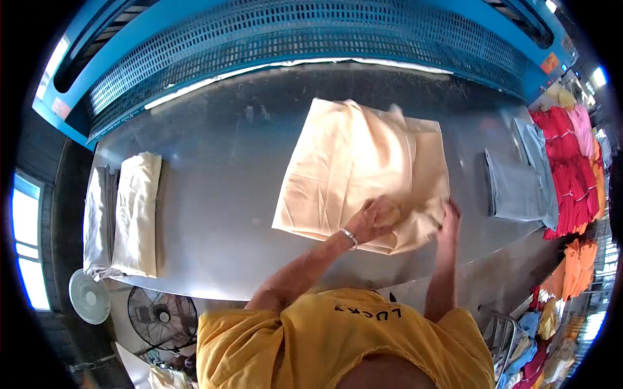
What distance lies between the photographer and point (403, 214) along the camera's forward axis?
1.676 ft

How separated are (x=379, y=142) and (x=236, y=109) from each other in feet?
1.669

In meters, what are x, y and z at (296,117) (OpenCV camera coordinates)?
(-0.075, -0.264, 0.615)

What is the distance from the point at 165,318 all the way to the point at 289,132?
141.9 centimetres

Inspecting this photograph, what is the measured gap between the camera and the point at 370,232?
0.423 meters

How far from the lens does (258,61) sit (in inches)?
24.41

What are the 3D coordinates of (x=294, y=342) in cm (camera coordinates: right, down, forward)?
(-3.1, 17.0, 19.0)

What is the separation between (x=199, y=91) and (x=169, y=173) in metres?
0.391

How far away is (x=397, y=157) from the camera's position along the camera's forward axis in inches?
19.46

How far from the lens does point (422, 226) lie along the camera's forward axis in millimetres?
438

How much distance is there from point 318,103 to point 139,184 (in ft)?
2.227

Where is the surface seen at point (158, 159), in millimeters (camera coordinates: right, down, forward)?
(-609, -146, 559)

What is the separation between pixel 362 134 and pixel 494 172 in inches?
23.51

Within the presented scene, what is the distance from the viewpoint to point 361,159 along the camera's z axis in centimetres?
51.0

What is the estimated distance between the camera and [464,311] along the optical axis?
251mm

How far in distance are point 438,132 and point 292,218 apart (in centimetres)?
57.5

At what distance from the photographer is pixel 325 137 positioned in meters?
0.512

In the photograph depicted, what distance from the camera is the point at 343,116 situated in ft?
1.595
